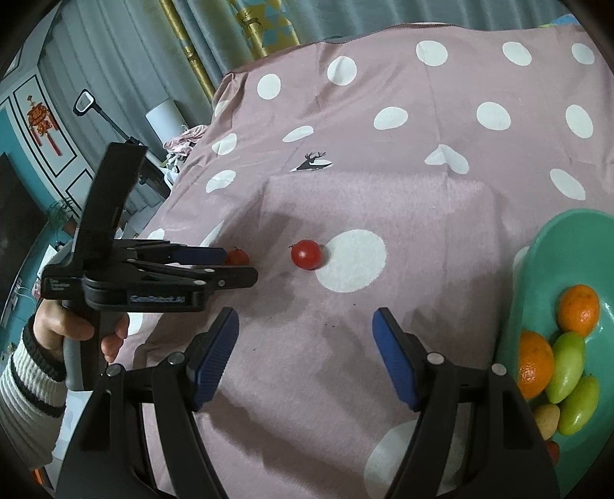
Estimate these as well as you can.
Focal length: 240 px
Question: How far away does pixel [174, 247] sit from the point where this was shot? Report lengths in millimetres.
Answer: 202

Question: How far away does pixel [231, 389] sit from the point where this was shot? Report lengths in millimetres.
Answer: 169

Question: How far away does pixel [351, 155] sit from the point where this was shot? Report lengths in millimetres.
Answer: 337

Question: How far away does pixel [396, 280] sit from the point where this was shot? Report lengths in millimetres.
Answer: 183

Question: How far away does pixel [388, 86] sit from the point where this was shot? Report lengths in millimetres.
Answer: 366

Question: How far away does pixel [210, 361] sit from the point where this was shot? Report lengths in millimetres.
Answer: 77

